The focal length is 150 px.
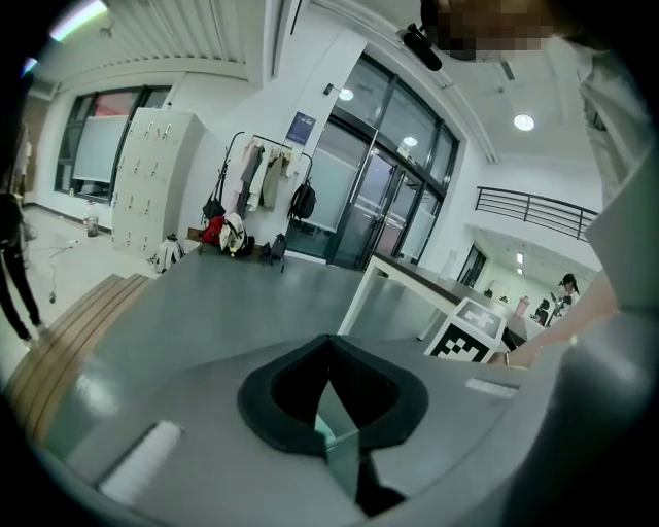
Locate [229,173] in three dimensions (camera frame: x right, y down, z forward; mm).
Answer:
(-1240, -1089, 1536)

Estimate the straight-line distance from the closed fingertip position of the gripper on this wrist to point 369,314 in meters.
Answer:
1.745

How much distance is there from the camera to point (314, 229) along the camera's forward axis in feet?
9.188

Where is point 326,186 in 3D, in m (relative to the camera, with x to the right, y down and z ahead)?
(-0.079, -1.340, 2.567)

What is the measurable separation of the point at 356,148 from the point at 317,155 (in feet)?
2.575

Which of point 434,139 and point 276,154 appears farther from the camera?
point 434,139

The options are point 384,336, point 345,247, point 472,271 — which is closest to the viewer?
point 384,336

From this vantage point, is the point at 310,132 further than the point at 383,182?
No

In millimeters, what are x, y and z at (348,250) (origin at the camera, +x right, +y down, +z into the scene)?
(356, -259, 3211)

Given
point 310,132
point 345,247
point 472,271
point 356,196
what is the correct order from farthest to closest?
point 472,271
point 345,247
point 356,196
point 310,132

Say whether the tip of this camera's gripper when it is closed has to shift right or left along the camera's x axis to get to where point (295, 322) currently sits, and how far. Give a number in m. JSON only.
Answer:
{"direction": "left", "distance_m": 0.296}

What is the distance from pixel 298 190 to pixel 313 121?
1.117 meters

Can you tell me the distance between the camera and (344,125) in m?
2.176

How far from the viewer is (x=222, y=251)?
1831mm

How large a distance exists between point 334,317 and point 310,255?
5.459 feet

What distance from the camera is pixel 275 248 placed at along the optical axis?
1.980m

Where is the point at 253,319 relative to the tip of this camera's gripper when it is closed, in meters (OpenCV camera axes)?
(-0.572, 0.359, 0.919)

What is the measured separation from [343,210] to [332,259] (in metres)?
0.984

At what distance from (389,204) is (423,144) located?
1.882 metres

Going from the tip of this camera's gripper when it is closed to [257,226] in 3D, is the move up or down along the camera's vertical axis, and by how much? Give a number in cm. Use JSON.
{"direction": "up", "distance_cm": 57.0}

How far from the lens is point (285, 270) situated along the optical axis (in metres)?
2.054

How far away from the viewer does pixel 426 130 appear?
9.049ft

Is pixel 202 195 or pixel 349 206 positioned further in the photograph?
pixel 349 206

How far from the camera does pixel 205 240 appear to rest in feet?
5.111

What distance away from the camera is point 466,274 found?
18.729 feet

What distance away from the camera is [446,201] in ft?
11.439

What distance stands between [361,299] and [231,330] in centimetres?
86.0
